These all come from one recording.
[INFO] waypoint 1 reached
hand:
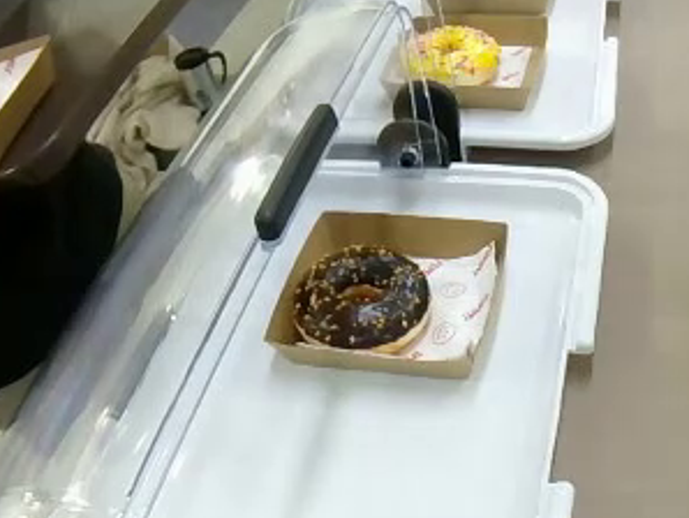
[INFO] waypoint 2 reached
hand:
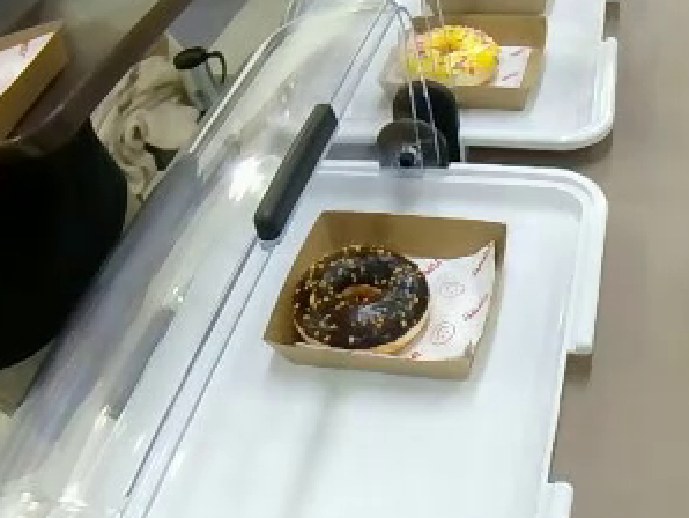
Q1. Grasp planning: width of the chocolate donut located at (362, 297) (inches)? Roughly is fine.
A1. 4 inches

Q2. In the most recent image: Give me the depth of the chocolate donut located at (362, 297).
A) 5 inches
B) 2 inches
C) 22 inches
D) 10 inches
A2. C

